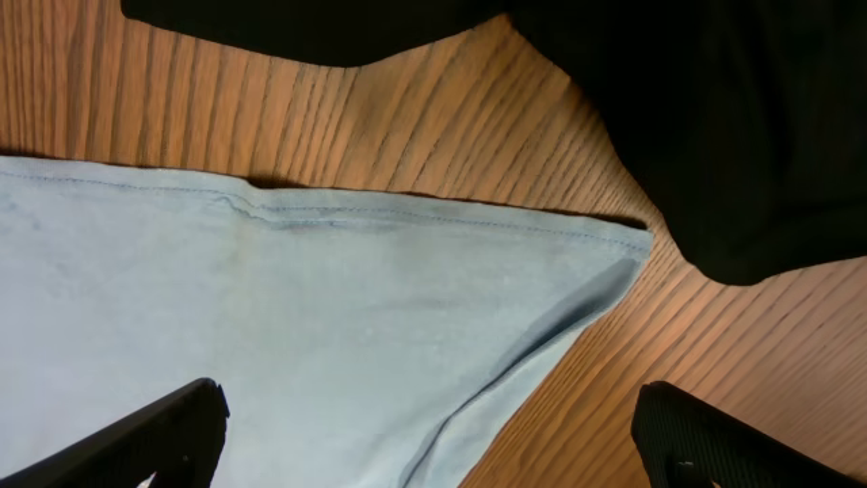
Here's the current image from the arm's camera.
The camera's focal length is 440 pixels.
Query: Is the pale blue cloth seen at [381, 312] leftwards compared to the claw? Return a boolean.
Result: true
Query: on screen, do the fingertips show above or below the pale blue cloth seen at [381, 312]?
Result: below
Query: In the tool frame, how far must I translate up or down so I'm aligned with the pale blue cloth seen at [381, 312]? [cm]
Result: down by 5.7 cm
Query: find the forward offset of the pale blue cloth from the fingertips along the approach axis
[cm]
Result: around 12.2 cm
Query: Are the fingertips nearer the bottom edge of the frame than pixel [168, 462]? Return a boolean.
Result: false
